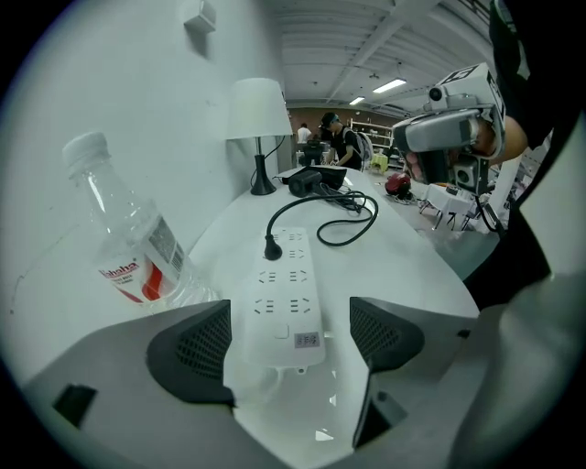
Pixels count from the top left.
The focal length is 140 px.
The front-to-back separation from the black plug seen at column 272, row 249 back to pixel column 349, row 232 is 97mm.
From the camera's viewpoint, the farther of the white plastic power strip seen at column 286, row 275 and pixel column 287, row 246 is pixel column 287, row 246.
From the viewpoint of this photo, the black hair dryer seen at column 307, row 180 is 414mm away.
